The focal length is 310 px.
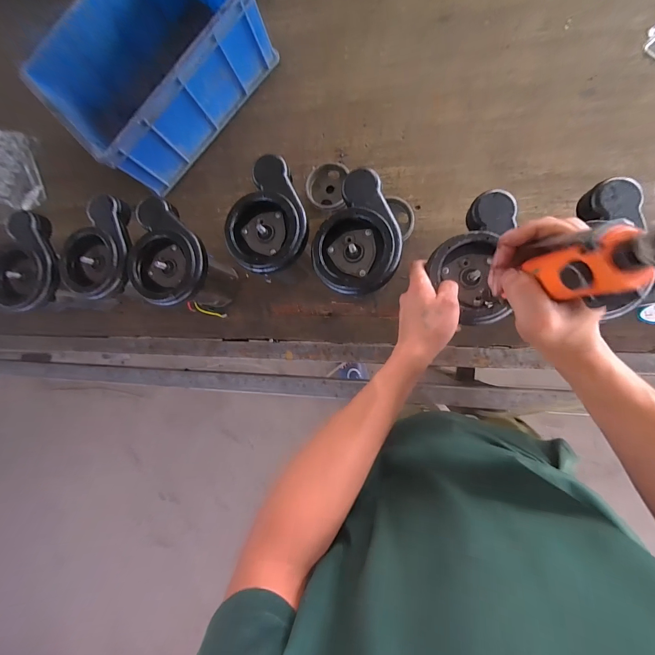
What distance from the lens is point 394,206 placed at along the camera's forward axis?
0.593 m

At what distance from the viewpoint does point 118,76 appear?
68.2 centimetres

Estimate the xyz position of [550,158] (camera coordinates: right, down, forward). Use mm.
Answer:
(400, -304, 557)

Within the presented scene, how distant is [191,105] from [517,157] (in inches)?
24.36

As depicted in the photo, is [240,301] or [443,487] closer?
[443,487]

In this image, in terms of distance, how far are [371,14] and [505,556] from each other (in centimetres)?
88.4

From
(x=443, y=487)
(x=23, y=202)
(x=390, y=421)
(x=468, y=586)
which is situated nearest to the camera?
(x=468, y=586)

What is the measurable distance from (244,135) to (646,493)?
0.826m

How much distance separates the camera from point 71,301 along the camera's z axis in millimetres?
683

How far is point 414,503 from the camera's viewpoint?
0.989 feet

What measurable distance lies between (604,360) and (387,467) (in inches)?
9.26

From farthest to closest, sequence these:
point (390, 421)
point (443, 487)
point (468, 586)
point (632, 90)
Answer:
point (632, 90) → point (390, 421) → point (443, 487) → point (468, 586)

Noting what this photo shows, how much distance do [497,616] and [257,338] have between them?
0.538 m

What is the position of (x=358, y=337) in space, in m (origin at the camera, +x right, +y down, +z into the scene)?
(0.060, 0.020, 0.600)

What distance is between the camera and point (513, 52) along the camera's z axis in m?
0.582

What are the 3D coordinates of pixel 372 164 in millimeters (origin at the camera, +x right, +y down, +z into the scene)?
(89, -321, 613)

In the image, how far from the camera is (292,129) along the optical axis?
649 mm

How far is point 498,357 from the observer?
0.546 m

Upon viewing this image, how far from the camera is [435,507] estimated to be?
28.5cm

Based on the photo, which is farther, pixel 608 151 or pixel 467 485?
pixel 608 151

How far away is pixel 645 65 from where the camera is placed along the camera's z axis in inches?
21.25

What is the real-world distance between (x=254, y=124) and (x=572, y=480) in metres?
0.805

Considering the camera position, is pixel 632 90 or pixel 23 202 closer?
pixel 632 90
